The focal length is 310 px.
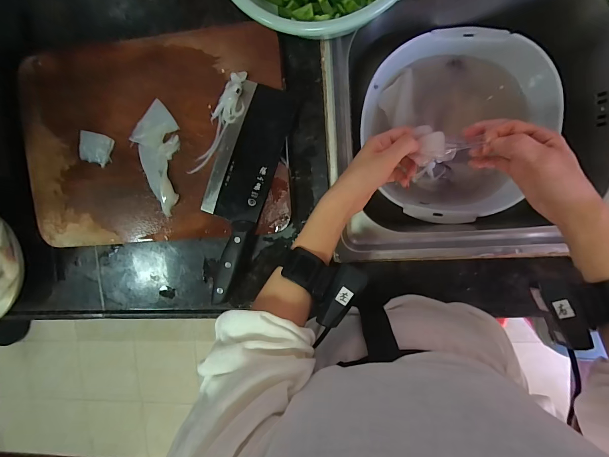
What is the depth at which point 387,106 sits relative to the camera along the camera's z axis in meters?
0.55

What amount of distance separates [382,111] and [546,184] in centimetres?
30.6

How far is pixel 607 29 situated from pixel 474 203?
28.1 centimetres

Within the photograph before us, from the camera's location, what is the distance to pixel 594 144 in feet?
1.43

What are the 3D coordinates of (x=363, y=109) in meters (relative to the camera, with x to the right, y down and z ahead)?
(0.097, -0.194, 0.515)

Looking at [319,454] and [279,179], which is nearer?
[319,454]

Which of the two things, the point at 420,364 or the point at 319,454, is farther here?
the point at 420,364

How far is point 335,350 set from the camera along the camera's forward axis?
1.170 ft

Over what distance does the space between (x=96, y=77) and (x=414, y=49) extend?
18.61 inches

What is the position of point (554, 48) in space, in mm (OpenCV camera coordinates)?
(371, -266, 466)

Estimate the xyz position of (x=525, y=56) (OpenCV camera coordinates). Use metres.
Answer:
(0.325, -0.253, 0.462)

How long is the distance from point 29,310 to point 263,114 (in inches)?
18.82

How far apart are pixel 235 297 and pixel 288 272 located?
18.4 centimetres

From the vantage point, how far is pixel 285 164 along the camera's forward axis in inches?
16.42

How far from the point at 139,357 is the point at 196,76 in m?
1.26

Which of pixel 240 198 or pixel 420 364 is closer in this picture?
pixel 420 364

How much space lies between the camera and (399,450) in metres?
0.18

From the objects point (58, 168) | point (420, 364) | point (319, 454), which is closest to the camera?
point (319, 454)

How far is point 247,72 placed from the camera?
41.1cm

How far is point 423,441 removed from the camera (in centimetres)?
19.0

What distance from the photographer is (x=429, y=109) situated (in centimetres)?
55.8

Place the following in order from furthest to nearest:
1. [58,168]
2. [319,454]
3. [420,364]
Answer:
[58,168] > [420,364] > [319,454]

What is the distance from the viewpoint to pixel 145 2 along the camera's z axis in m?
0.47
